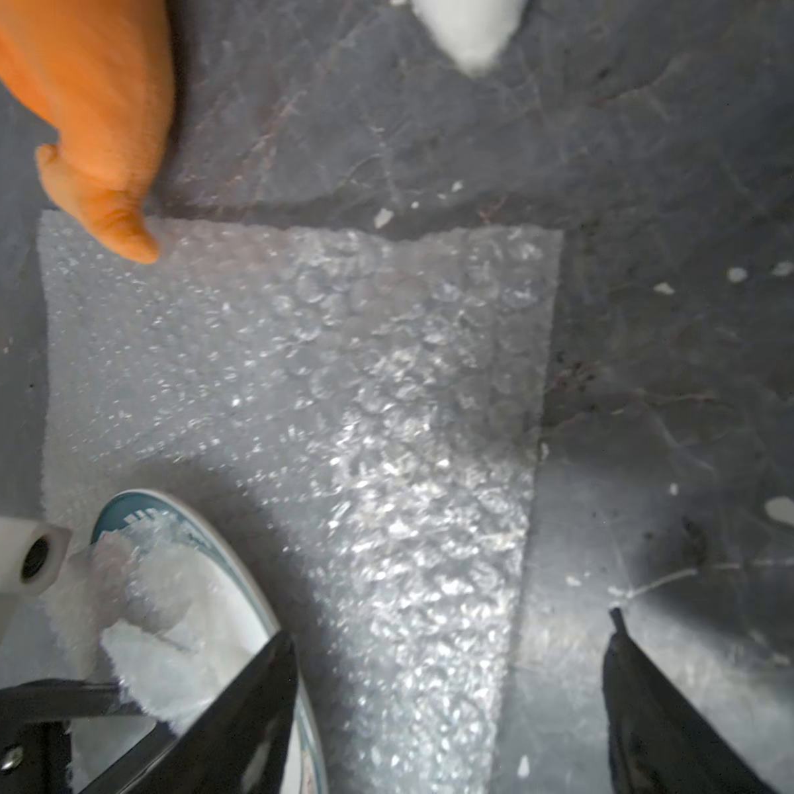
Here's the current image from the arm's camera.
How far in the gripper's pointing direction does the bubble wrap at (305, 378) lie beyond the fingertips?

0.084 m

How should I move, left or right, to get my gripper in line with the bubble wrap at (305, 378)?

left

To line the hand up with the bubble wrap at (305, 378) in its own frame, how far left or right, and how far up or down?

left: 0.058 m, then up: 0.022 m

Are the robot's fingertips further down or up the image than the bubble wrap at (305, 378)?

down

